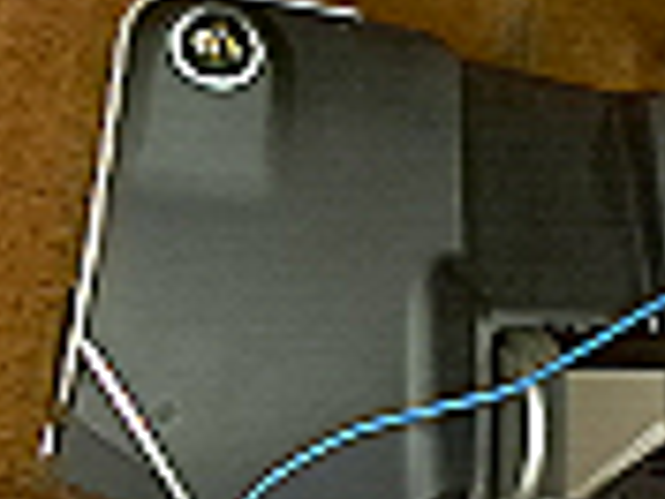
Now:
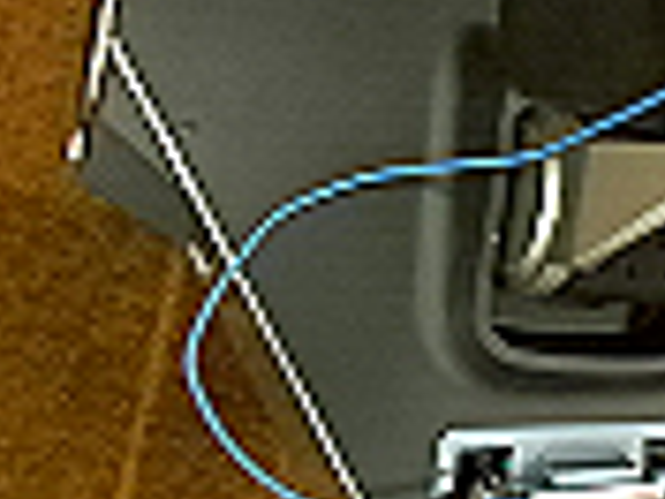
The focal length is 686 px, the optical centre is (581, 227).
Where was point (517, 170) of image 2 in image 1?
[499, 404]
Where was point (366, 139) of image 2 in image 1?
[344, 391]
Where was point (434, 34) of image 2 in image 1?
[402, 271]
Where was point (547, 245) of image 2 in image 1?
[539, 478]
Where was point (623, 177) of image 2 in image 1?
[605, 405]
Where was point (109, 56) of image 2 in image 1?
[82, 354]
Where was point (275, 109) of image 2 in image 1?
[251, 376]
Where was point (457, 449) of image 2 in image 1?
out of view
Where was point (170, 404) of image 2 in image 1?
out of view
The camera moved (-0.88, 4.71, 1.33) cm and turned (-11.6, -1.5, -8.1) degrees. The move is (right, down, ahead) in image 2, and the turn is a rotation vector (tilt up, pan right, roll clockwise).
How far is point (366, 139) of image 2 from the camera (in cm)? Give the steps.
Same point in image 1: (344, 391)
Lens distortion: small
Without the rotation = (344, 391) rotated by (11.6, 1.5, 8.1) degrees = (359, 216)
Shift in y = 216 - 139 = 77 px
Pixels from centre = 216 - 227 = -11 px
Depth = (focal length × move down - pixels from centre × move ahead) / shift = (686 × 4.71 - (-11) × 1.33) / 77 = (3231.06 - (-14.63)) / 77 = 3245.69 / 77 = 42.2 cm
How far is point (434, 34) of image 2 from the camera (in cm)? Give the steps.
Same point in image 1: (402, 271)
Lens distortion: small
Without the rotation = (402, 271) rotated by (11.6, 1.5, 8.1) degrees = (425, 107)
Shift in y = 107 - 34 = 73 px
Pixels from centre = 107 - 227 = -120 px
Depth = (focal length × move down - pixels from centre × move ahead) / shift = (686 × 4.71 - (-120) × 1.33) / 73 = (3231.06 - (-159.6)) / 73 = 3390.66 / 73 = 46.4 cm
